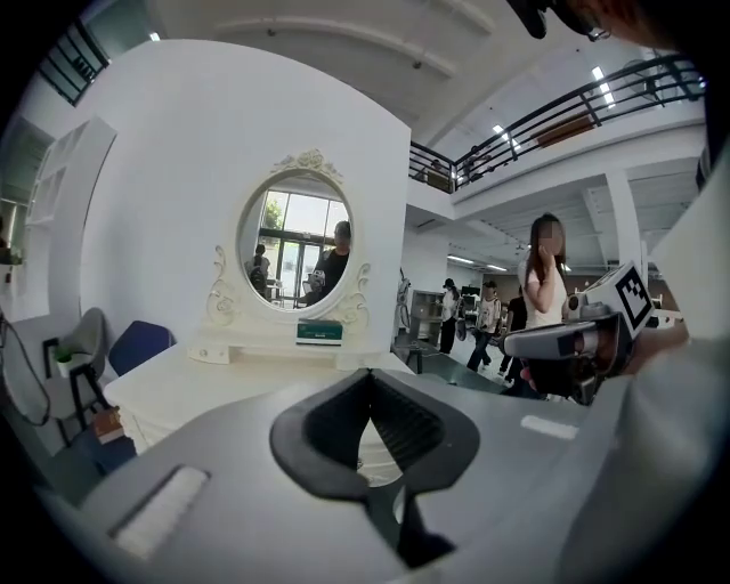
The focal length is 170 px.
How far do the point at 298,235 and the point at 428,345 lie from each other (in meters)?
3.43

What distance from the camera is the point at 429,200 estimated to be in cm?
248.9

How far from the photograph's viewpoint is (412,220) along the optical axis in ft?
11.66

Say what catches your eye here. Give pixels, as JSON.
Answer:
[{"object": "railed balcony", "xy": [572, 108]}]

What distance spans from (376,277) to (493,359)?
3863mm

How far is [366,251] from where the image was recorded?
0.71 metres

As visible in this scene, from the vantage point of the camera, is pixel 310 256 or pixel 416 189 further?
pixel 416 189

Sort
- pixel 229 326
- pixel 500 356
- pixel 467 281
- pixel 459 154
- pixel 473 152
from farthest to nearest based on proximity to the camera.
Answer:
1. pixel 467 281
2. pixel 459 154
3. pixel 500 356
4. pixel 473 152
5. pixel 229 326

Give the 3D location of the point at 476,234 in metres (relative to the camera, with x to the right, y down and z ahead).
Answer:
(2.421, -1.228, 3.369)

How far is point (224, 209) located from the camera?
50.5 cm

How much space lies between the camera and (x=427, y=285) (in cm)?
408.5

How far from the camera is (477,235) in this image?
345.2 cm

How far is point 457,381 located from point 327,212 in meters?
2.38

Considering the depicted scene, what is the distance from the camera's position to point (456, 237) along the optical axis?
399.2 cm

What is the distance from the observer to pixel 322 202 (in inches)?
25.35

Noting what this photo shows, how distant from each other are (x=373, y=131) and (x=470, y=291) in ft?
19.64

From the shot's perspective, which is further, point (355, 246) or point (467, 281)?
point (467, 281)

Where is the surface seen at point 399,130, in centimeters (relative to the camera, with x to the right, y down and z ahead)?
(17.8, -87.9, 74.1)
